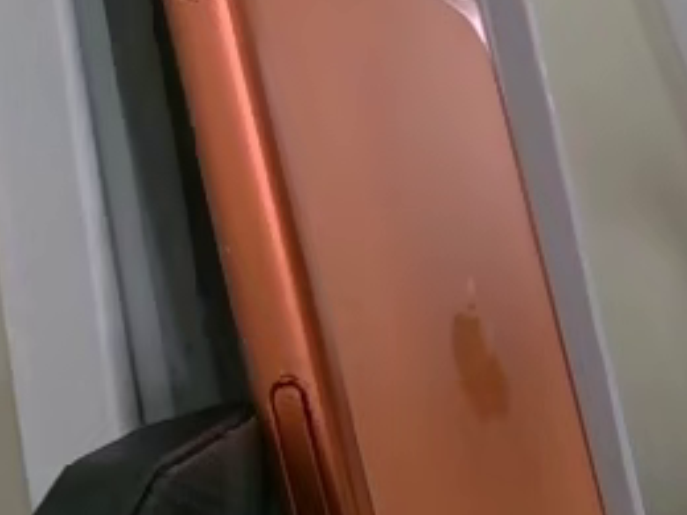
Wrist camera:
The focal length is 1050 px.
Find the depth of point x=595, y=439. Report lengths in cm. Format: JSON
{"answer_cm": 16.7}
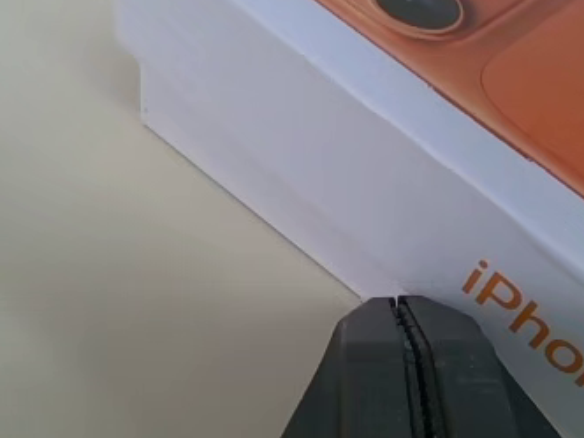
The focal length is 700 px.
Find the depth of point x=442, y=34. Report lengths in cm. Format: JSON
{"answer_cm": 10.2}
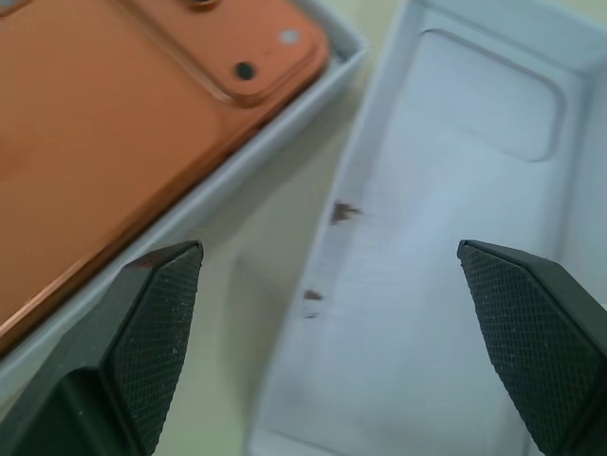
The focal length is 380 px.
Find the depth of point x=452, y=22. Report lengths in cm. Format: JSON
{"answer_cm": 17.7}
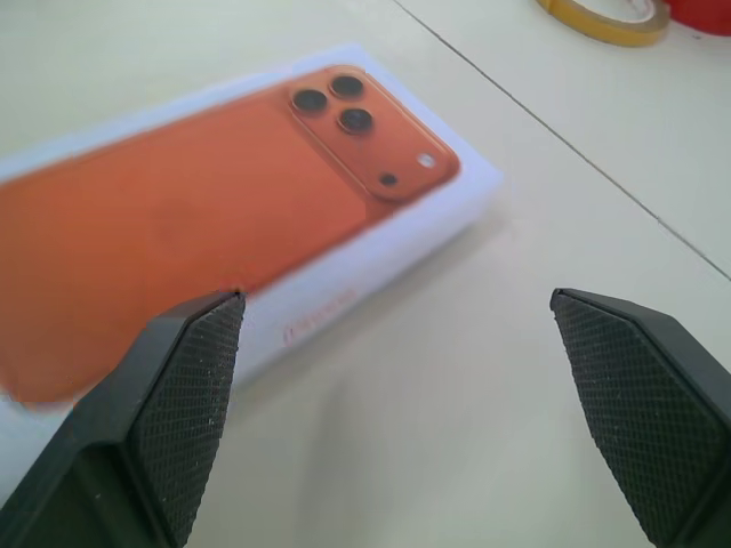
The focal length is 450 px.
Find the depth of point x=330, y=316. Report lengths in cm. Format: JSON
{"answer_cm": 15.5}
